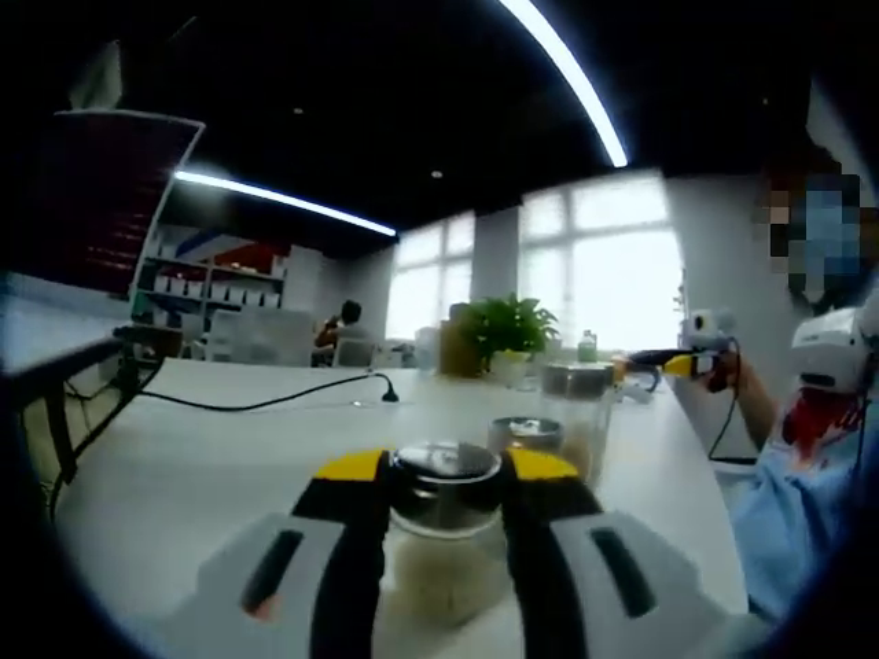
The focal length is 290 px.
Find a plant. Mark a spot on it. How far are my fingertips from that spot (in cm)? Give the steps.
Where the fingertips would meet: pixel (442, 436), depth ≈ 12.4 cm
Plant: pixel (496, 323), depth ≈ 112.0 cm
Forward = object depth - fingertip depth = 112.0 - 12.4 = 99.6 cm
Right of the fingertips ≈ 19.5 cm
Down from the fingertips ≈ -6.0 cm
Straight-line distance = √(forward² + right² + down²) = √(99.6² + 19.5² + (-6.0)²) = 101.7 cm
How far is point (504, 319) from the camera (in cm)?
111.5
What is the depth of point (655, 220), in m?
2.02
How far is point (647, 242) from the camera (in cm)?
208.8
